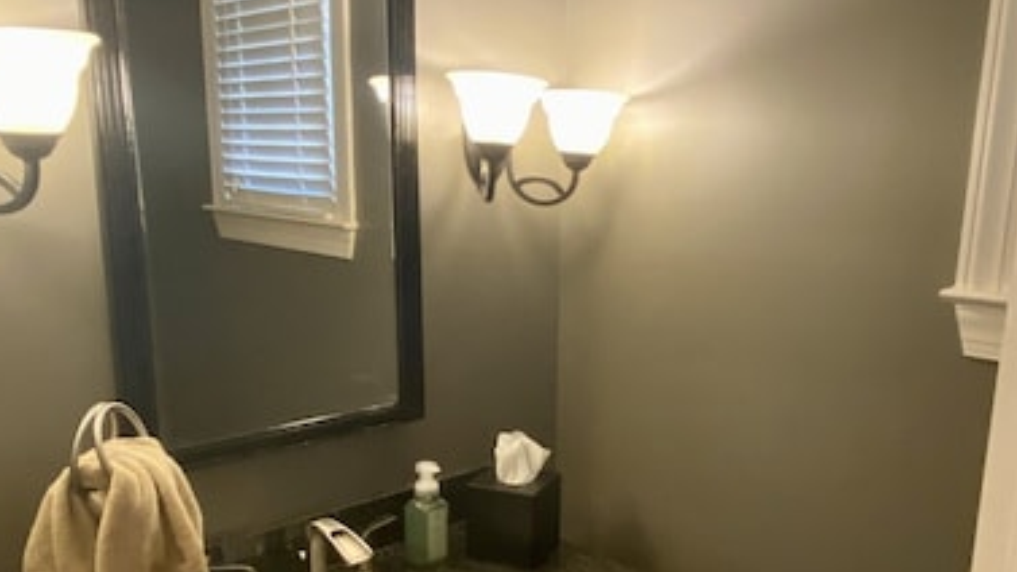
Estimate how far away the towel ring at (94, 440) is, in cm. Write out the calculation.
Opposite edges: (134, 408), (71, 473)
Actual size ≈ 12.4 cm
Size in pixels = sqrt((134 - 71)^2 + (473 - 408)^2) = 91 px
Focal length ≈ 950 px
Depth = focal length * actual size / size in pixels = 950 * 12.4 / 91 = 129.5 cm
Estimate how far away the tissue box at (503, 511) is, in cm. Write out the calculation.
Opposite edges: (457, 510), (561, 510)
Actual size ≈ 18.7 cm
Size in pixels = 561 - 457 = 104 px
Depth = focal length * actual size / size in pixels = 950 * 18.7 / 104 = 170.8 cm
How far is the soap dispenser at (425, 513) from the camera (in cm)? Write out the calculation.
Opposite edges: (426, 460), (425, 566)
Actual size ≈ 18.9 cm
Size in pixels = sqrt((426 - 425)^2 + (566 - 460)^2) = 106 px
Depth = focal length * actual size / size in pixels = 950 * 18.9 / 106 = 169.4 cm
